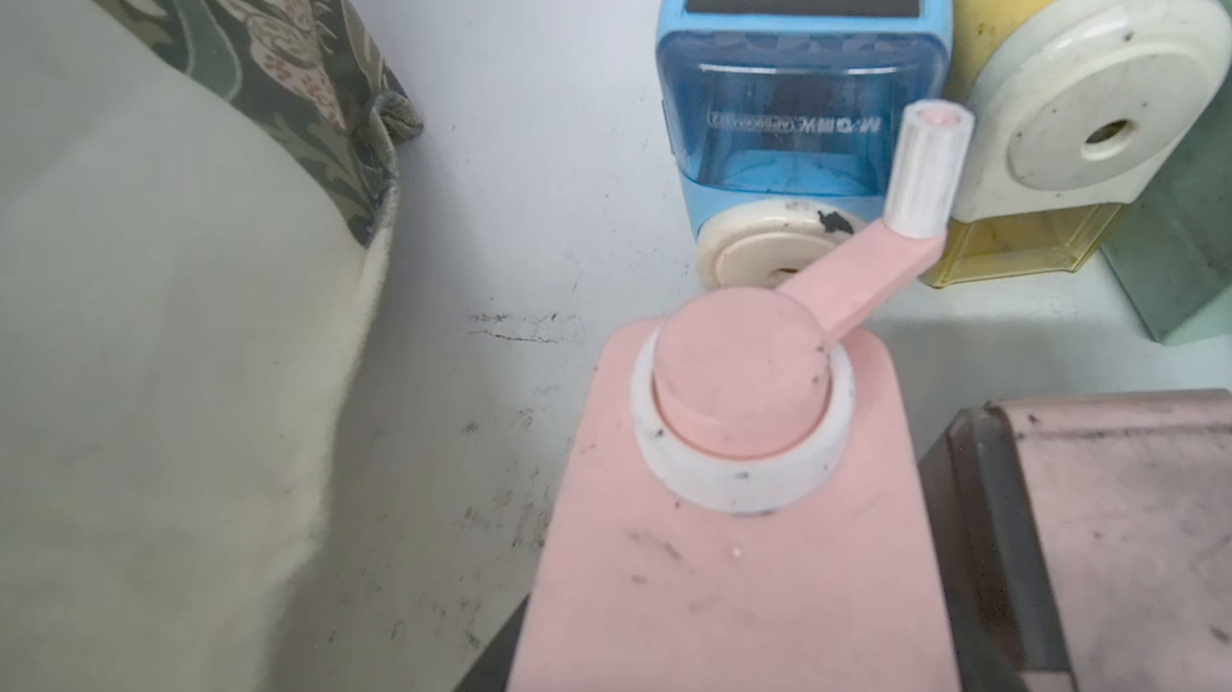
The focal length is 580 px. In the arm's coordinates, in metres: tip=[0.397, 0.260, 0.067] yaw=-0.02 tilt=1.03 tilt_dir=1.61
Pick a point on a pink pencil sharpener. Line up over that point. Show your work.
Pink pencil sharpener: pixel (728, 559)
Going straight down, the gripper lands at: (703, 612)
Offset right in the picture ≈ 0.005 m
Offset up in the picture ≈ 0.003 m
Picture right, in the arm's axes = (cos(yaw), sin(yaw)) = (cos(-0.02), sin(-0.02)) = (1.000, -0.020)
Picture up, in the arm's axes = (-sin(yaw), cos(yaw)) = (0.020, 1.000)
Move = offset right × picture right + offset up × picture up = 0.005 × (1.000, -0.020) + 0.003 × (0.020, 1.000) = (0.005, 0.003) m
New position = tip + move = (0.397, 0.260) + (0.005, 0.003) = (0.402, 0.263) m
Length of the move = √(0.005² + 0.003²) = 0.006 m
Lined up before the move (within 0.02 m)? 0.006 < 0.02, so yes
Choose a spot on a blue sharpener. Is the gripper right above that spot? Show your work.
Blue sharpener: pixel (799, 46)
Going straight down, the gripper lands at: (703, 612)
Offset right in the picture ≈ 0.022 m
Offset up in the picture ≈ 0.088 m
Picture right, in the arm's axes = (cos(yaw), sin(yaw)) = (cos(-0.02), sin(-0.02)) = (1.000, -0.020)
Picture up, in the arm's axes = (-sin(yaw), cos(yaw)) = (0.020, 1.000)
Move = offset right × picture right + offset up × picture up = 0.022 × (1.000, -0.020) + 0.088 × (0.020, 1.000) = (0.024, 0.088) m
New position = tip + move = (0.397, 0.260) + (0.024, 0.088) = (0.421, 0.348) m
Length of the move = √(0.024² + 0.088²) = 0.091 m
Lined up (within 0.02 m)? 0.091 ≥ 0.02, so no
